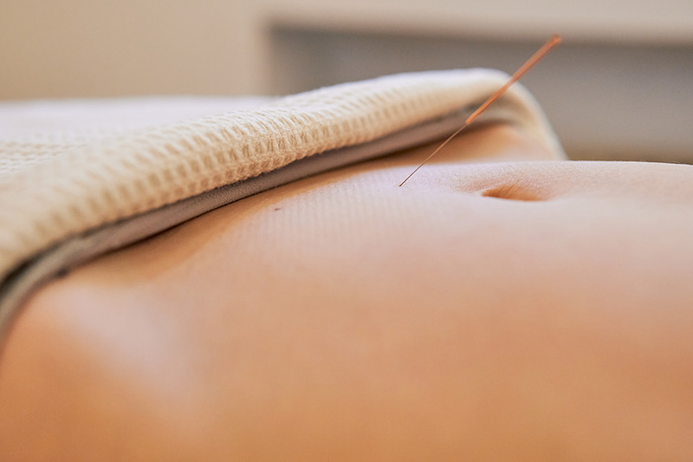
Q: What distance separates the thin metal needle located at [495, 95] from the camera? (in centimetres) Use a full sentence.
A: The image puts the thin metal needle located at [495, 95] at a depth of 19.2 cm.
